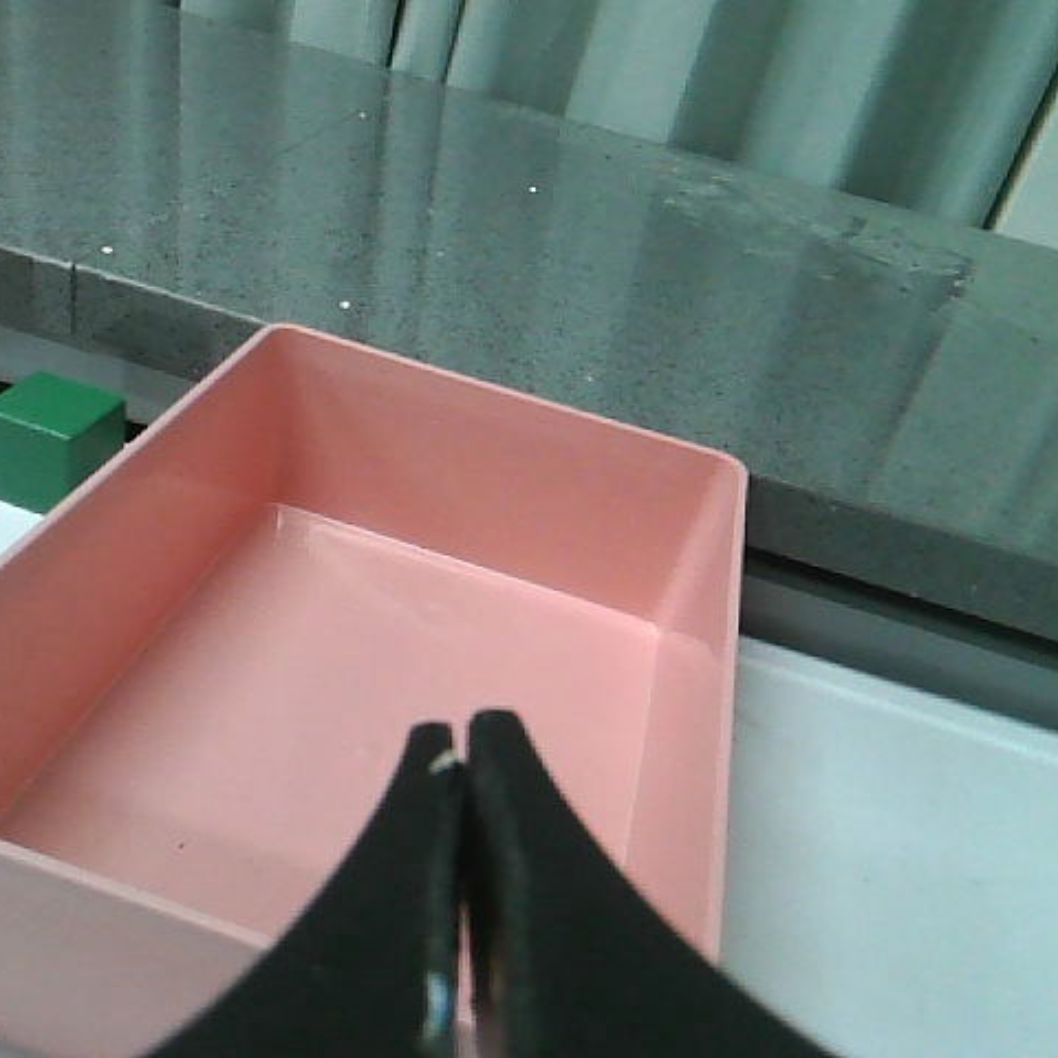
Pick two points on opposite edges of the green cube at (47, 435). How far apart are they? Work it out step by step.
Actual span ≈ 6.6 cm
Endpoints: (24, 508), (65, 379)
Span in the image = √((65 − 24)² + (508 − 379)²) = 135 px
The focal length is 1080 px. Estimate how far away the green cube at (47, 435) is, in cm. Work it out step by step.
Distance from the camera = focal length × actual span ÷ span in the image = 1080 × 6.6 ÷ 135 = 52.8 cm
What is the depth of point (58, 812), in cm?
38.3
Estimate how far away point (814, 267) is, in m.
0.820
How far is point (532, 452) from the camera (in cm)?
51.8
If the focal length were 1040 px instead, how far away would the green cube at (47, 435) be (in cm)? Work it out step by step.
Distance from the camera = focal length × actual span ÷ span in the image = 1040 × 6.6 ÷ 135 = 50.8 cm
